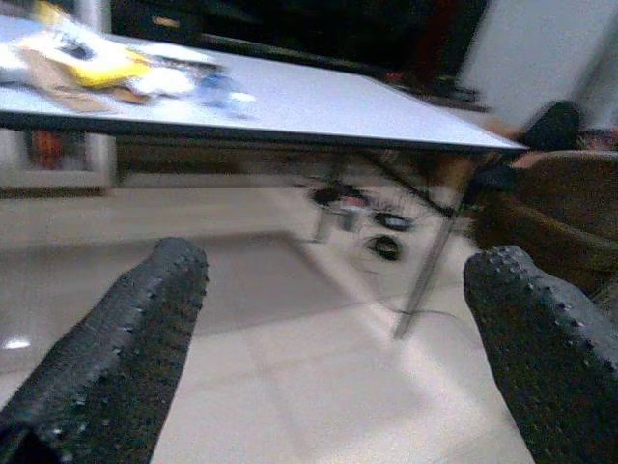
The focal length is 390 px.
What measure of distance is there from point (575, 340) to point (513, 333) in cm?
1.8

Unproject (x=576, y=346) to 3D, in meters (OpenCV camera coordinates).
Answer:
(0.045, 0.021, 0.065)

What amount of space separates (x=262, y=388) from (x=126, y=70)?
2.620 ft

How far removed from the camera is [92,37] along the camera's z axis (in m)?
0.649

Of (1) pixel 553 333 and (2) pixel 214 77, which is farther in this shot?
(2) pixel 214 77

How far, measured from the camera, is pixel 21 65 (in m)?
0.535

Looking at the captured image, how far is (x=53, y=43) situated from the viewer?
0.644m

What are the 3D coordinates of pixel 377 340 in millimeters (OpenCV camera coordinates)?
(221, 374, 1249)

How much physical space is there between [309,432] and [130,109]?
31.95 inches

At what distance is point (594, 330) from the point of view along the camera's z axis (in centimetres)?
6.3

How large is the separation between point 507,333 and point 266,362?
3.533 ft

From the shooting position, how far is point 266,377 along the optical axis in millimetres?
1045

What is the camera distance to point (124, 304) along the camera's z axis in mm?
70

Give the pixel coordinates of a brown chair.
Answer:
(565, 217)

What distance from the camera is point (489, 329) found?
0.311ft

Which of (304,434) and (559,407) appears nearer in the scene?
(559,407)

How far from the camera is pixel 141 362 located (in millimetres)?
66

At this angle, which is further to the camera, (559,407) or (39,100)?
(39,100)
